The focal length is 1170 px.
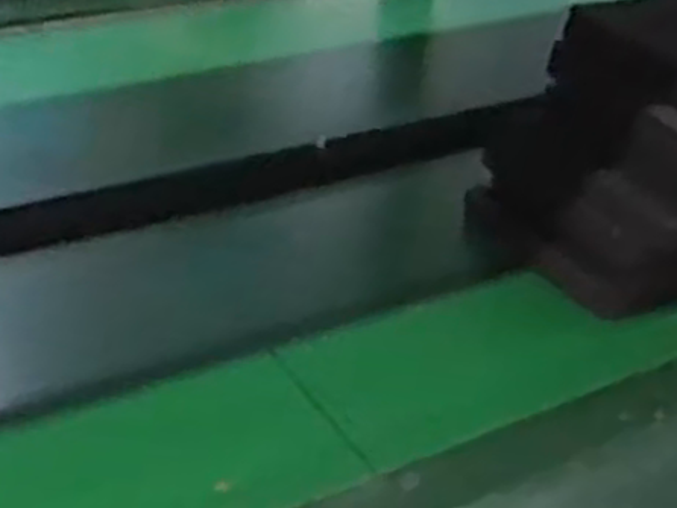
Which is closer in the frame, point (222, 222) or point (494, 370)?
point (494, 370)

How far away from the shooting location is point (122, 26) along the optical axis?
3.783 feet

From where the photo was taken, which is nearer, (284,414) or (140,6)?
(284,414)

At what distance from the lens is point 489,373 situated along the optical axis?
68.4 cm

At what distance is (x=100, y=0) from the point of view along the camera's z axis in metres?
1.181

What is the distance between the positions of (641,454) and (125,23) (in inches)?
28.52

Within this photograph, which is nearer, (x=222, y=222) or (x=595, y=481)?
(x=595, y=481)

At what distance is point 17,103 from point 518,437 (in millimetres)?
587

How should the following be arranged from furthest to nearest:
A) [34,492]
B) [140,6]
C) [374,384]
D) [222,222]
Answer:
[140,6] → [222,222] → [374,384] → [34,492]

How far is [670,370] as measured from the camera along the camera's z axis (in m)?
0.694

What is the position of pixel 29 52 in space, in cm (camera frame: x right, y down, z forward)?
(-27.5, -18.0, 108.3)

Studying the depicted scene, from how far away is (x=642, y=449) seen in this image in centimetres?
64.1

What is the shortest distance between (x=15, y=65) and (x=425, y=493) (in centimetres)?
63.4

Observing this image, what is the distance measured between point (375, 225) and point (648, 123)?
23.5cm

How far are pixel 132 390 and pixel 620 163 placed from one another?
33.4 centimetres

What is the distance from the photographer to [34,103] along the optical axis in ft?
3.411

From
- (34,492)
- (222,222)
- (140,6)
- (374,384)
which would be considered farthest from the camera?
(140,6)

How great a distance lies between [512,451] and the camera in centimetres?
63.2

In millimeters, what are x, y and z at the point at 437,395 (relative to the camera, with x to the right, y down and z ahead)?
(58, 82, 674)

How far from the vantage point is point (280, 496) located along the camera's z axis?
1.991ft

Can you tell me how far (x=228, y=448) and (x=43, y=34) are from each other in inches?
23.82

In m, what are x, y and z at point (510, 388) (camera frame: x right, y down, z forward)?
(0.101, 0.079, 0.675)

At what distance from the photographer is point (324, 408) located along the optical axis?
0.663 meters
